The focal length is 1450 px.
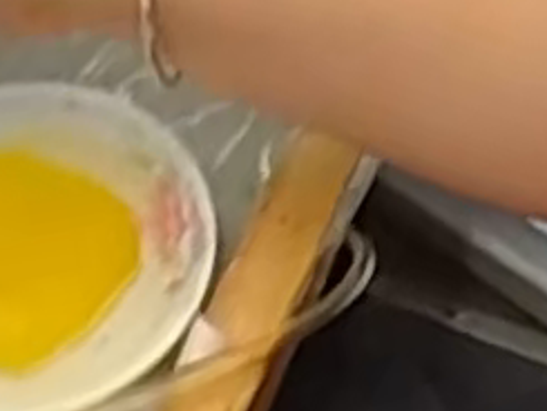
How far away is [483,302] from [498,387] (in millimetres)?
56

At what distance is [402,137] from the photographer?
484mm

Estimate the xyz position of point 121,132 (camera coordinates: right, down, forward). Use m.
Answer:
(-0.056, -0.027, 0.553)

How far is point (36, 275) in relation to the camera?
0.52m

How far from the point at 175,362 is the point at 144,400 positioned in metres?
0.02

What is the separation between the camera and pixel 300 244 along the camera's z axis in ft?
1.70

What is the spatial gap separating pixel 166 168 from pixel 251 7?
0.302 ft

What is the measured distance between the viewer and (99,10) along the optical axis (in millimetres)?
481

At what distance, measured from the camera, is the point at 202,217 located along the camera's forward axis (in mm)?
526

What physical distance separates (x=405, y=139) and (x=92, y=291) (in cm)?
12.6

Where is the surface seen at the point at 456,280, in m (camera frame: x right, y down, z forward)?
(0.119, 0.049, 0.935)

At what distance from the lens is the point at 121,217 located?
0.54m

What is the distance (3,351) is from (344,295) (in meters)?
0.12

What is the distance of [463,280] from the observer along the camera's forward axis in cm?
93.8

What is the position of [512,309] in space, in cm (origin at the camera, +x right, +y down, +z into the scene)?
(15.2, 6.6, 91.6)

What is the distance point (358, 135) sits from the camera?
48.5 cm

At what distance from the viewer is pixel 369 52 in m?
0.47

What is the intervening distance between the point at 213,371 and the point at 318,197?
0.261 feet
